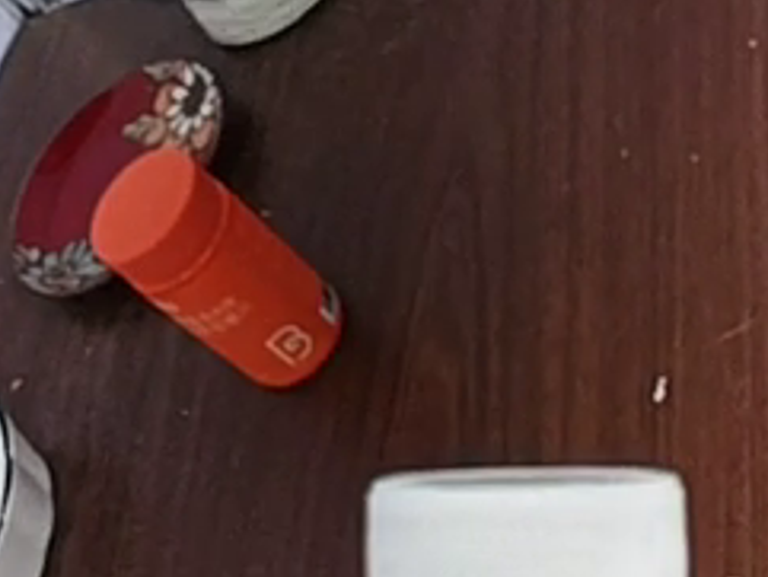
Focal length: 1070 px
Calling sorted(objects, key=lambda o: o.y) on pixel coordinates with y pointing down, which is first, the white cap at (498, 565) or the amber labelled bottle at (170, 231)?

the amber labelled bottle

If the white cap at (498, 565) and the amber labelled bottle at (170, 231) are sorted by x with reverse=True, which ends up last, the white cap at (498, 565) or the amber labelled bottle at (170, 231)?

the amber labelled bottle

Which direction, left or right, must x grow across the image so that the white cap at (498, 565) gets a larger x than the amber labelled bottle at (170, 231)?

right

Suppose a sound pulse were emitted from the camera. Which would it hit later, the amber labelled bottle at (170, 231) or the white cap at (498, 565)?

the amber labelled bottle

